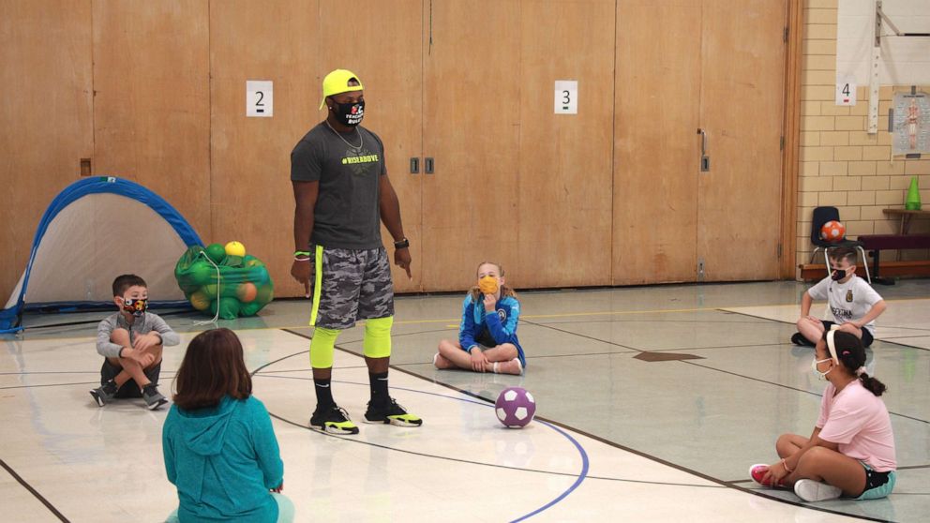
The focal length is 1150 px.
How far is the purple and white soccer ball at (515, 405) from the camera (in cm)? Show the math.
Edges: (515, 387), (515, 428)
Actual size: about 22.9 cm
Apparent size = 428 - 387 = 41 px
Depth = focal length * actual size / apparent size = 1150 * 22.9 / 41 = 642.3 cm
